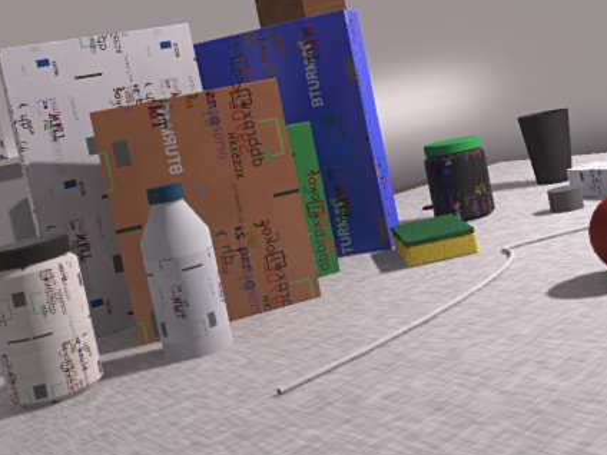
Prompt: Has pixel (136, 294) got more than 10 inches of space between it and the camera? Write 1 for yes and 0 for no.
Response: 1

Prompt: From the camera, how far is the cylinder at pixel (566, 199)? Use a full sentence.
Response: The distance between the lens and the cylinder at pixel (566, 199) is 36.9 inches.

Prompt: Now determine: the bottle at pixel (183, 278) or the cup at pixel (547, 145), which is farther from the camera? Use a full sentence.
Response: Depth comparison of the bottle at pixel (183, 278) and the cup at pixel (547, 145): the farther is the cup.

Prompt: Can you tell how far the box at pixel (221, 186) is from the camera? Use a full sentence.
Response: The box at pixel (221, 186) has a depth from the camera of 30.0 inches.

